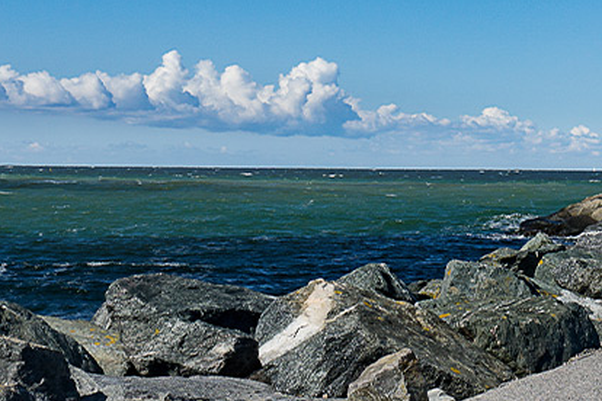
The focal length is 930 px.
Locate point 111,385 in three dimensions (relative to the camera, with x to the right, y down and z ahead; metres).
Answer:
(-1.65, 1.60, 8.12)

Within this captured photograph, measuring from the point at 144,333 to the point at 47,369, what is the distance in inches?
118

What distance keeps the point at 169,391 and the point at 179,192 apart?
66996 mm

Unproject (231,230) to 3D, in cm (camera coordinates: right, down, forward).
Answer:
(-272, 116, 3654)

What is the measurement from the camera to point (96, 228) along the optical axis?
120ft

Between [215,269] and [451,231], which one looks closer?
[215,269]

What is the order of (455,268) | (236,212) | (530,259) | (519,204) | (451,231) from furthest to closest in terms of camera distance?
(519,204), (236,212), (451,231), (530,259), (455,268)

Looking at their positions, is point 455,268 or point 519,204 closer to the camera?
point 455,268

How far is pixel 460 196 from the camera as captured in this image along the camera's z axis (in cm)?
7363

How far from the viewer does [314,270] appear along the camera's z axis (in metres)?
24.0

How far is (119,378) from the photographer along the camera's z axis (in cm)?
856

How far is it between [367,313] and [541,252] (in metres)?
8.89

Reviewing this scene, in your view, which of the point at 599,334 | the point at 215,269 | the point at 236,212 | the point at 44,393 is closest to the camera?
the point at 44,393

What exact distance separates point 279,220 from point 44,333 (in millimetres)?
32826

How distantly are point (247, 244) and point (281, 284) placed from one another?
30.3 feet

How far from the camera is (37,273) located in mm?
22636

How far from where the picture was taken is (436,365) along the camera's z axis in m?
8.18

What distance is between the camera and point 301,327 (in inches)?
396

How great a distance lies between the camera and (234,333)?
9956mm

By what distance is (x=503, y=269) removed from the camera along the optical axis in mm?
12509

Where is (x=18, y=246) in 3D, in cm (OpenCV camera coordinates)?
(-901, 146, 2943)

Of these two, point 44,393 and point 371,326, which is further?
point 371,326

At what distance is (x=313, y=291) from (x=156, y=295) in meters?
1.91
